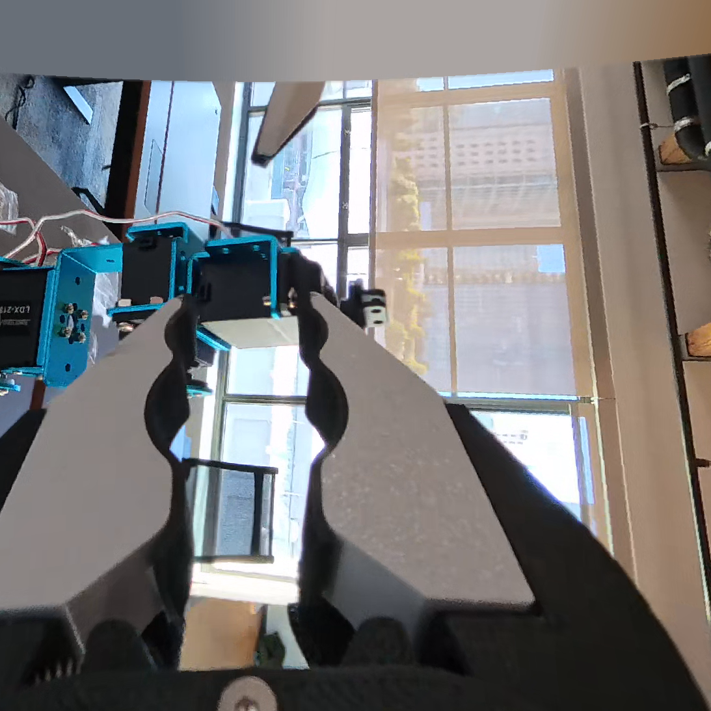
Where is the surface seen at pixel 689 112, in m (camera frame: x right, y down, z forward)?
(1.672, -1.278, 3.105)

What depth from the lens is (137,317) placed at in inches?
6.34

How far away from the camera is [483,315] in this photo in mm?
3758

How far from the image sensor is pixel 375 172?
4.078 meters

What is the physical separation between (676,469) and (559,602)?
3595mm

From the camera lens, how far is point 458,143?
409.8cm

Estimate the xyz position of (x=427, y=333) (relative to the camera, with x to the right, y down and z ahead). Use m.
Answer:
(0.434, -0.165, 3.755)

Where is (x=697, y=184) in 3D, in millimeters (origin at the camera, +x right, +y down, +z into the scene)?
(2014, -1065, 3672)

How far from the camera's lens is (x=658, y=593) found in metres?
3.066

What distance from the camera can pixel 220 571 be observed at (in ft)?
11.241

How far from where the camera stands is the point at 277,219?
4085 mm

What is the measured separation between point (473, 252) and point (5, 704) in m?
3.995

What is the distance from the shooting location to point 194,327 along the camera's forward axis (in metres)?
0.127

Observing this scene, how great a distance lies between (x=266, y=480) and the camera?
249.9 centimetres
